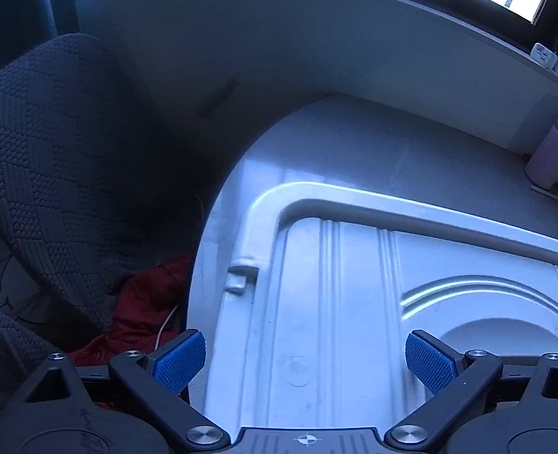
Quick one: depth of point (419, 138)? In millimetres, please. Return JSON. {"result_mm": 660}
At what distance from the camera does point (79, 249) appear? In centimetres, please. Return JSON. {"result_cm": 57.0}
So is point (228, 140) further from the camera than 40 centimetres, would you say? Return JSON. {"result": true}
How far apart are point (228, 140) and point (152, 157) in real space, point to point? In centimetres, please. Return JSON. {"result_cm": 19.3}
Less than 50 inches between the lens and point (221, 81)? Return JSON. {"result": true}
